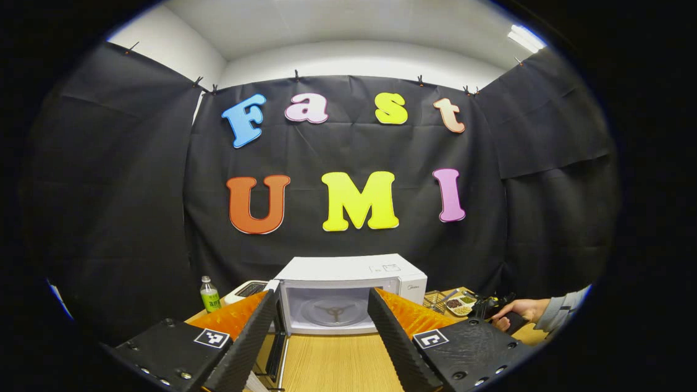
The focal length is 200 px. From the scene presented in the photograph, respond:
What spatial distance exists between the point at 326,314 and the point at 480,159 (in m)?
1.207

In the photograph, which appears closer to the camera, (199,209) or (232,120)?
(199,209)

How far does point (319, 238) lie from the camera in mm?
882

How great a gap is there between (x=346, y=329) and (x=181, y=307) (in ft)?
2.822

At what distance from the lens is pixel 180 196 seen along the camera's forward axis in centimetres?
72.2

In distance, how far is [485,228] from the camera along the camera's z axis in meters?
0.940

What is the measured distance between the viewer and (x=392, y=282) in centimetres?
46.1

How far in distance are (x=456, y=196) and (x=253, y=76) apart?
5.306 feet

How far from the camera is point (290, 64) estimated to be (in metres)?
1.143

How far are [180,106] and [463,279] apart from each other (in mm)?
1941

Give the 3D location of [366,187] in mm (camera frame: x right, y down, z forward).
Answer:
(88, -45, 940)

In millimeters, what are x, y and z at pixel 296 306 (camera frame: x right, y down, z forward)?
(-142, 357, 468)

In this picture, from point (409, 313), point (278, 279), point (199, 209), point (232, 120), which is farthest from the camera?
point (232, 120)

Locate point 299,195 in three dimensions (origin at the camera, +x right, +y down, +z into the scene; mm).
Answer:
(-228, -6, 899)

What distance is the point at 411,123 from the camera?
1016 millimetres

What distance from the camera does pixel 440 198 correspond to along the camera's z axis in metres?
0.944

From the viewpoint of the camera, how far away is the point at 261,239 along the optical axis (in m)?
0.841

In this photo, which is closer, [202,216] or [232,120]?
[202,216]

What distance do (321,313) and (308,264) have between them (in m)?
0.204

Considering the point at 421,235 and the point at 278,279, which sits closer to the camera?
the point at 278,279

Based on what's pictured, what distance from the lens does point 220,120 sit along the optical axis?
2.926 feet

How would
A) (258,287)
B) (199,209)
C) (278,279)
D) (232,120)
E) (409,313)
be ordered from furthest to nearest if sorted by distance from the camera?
(232,120) > (199,209) > (258,287) > (278,279) > (409,313)

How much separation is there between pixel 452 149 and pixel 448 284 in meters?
0.853
